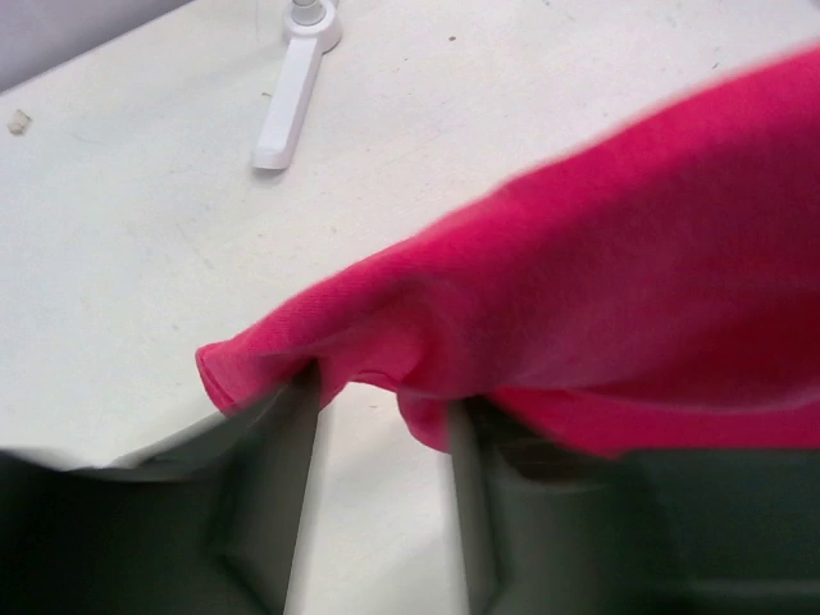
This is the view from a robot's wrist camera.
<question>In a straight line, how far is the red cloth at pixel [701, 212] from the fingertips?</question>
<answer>roughly 91 mm</answer>
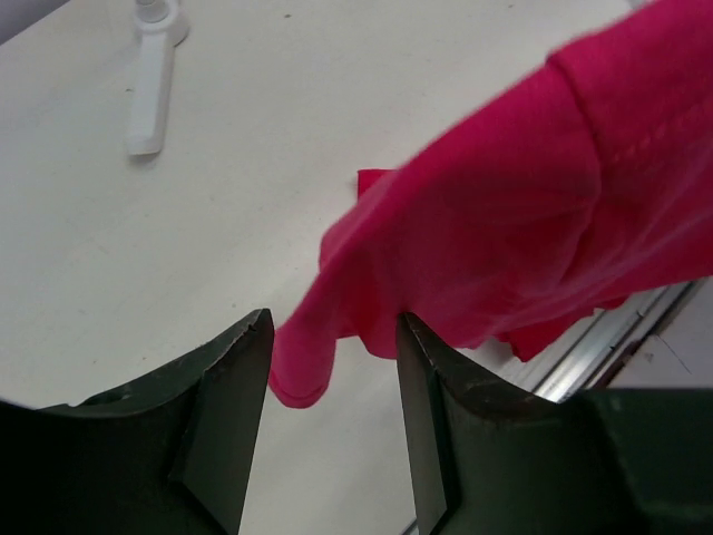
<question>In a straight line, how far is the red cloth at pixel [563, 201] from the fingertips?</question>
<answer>roughly 80 mm</answer>
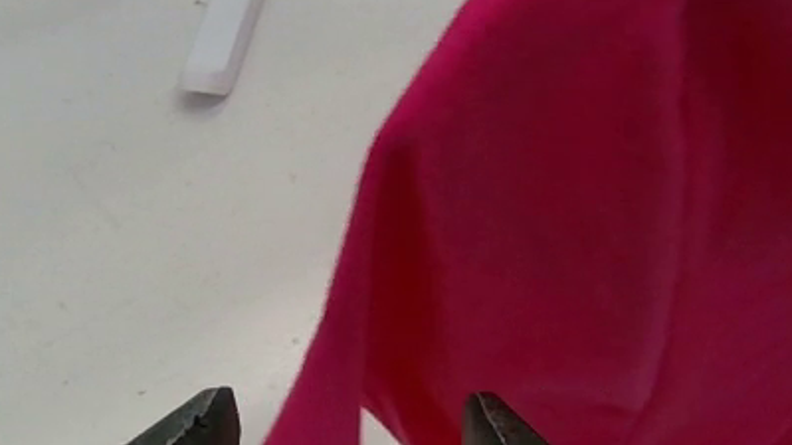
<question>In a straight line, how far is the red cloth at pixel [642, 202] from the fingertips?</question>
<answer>roughly 67 mm</answer>
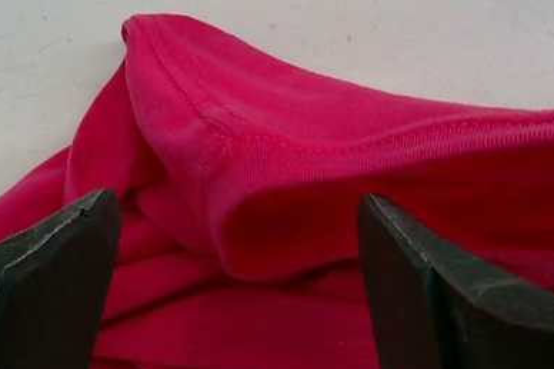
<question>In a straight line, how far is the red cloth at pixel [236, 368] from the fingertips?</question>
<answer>roughly 92 mm</answer>
